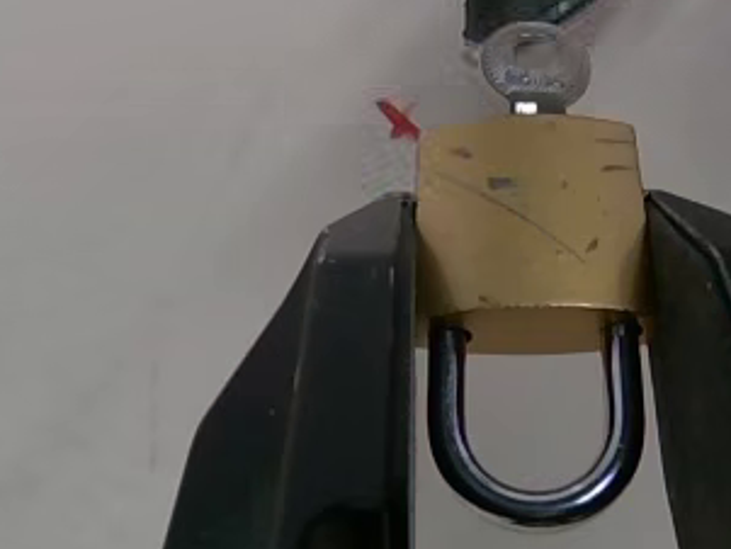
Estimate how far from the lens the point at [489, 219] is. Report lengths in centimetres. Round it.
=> ~10 cm
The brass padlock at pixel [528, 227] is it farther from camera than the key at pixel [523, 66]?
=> no
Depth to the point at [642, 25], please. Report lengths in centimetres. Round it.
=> ~25 cm
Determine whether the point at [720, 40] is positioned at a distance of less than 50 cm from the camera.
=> yes
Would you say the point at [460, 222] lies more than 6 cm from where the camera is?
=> yes
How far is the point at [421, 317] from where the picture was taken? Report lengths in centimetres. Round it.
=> ~10 cm
